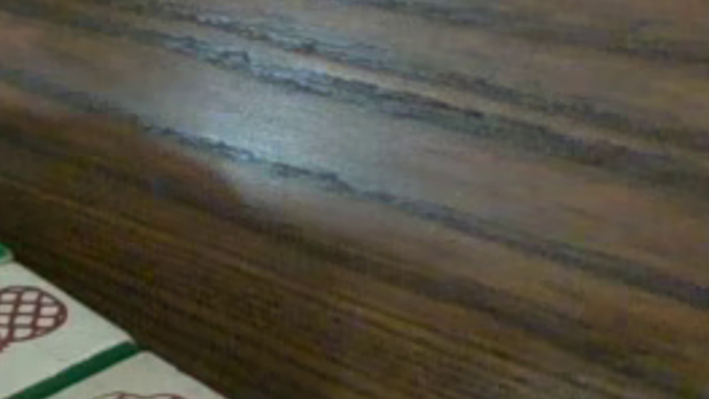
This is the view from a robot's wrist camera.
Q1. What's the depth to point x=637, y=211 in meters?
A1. 0.086 m

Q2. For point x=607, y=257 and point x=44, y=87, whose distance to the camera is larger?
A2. Point x=44, y=87

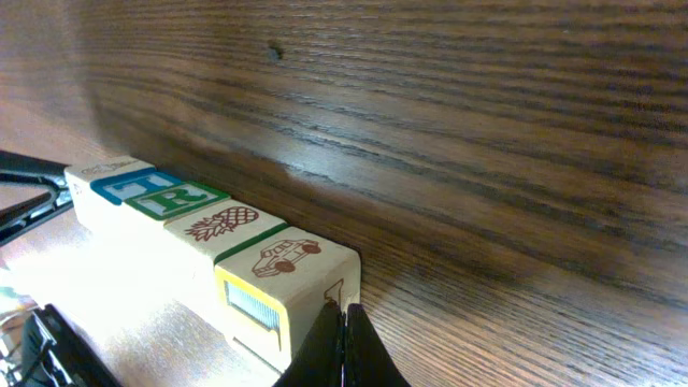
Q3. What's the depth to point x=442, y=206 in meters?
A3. 0.084 m

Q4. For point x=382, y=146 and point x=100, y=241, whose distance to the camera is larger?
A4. Point x=100, y=241

